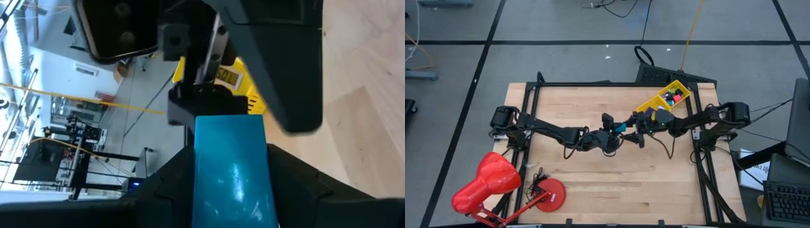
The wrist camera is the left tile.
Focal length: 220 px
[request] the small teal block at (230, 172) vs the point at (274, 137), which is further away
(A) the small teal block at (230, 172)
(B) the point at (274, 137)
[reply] (B) the point at (274, 137)
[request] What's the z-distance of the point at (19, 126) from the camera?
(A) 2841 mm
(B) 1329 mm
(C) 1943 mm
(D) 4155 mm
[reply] (D) 4155 mm
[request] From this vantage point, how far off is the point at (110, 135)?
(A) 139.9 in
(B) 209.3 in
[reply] (B) 209.3 in
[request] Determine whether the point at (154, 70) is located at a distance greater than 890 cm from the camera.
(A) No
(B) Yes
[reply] (A) No
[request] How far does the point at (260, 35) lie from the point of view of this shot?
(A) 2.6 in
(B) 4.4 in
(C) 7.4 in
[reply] (A) 2.6 in
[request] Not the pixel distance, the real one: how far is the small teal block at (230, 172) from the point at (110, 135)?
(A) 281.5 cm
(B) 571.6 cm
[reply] (B) 571.6 cm
